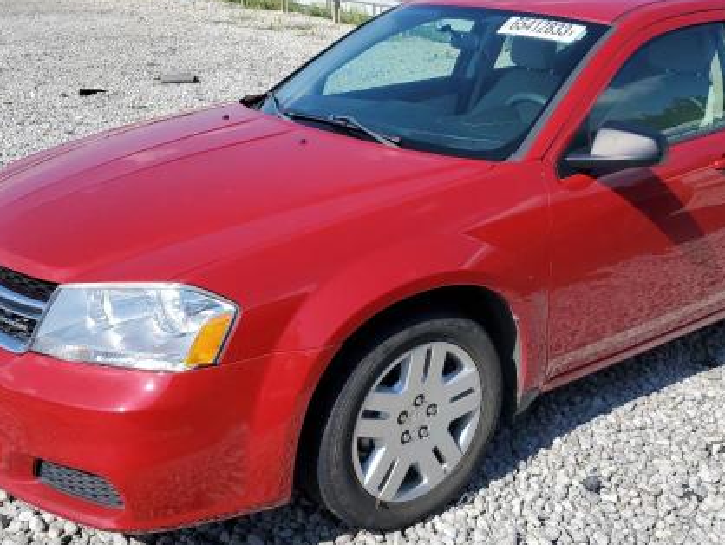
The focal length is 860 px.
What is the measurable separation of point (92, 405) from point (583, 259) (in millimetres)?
1691

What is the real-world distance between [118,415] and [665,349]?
110 inches

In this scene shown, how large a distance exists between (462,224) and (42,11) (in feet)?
83.4

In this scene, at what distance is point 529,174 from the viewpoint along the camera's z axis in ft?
9.51

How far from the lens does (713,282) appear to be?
357 centimetres

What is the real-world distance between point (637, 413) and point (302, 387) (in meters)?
1.77

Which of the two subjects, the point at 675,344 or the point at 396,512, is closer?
the point at 396,512

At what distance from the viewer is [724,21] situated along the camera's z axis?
3.59 meters

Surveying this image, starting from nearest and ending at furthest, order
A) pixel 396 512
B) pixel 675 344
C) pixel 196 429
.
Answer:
pixel 196 429 < pixel 396 512 < pixel 675 344

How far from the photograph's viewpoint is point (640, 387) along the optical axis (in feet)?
12.5

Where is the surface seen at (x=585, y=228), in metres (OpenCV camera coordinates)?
(0.79, -0.16, 2.99)

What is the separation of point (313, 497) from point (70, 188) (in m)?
1.31

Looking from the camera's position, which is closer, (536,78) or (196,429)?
(196,429)

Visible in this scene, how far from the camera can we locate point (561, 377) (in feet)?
10.6

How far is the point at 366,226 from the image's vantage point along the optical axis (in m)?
2.61

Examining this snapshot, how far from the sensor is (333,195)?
2728mm

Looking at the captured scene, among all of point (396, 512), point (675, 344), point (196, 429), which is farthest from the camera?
point (675, 344)

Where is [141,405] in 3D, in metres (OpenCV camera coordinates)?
(-0.58, 0.35, 2.31)

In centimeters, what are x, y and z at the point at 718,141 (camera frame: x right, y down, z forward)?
(145, -53, 341)

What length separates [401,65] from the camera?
394cm

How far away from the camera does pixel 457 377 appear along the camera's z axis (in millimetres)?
2854

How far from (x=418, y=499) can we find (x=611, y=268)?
3.57ft

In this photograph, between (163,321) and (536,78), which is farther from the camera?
(536,78)
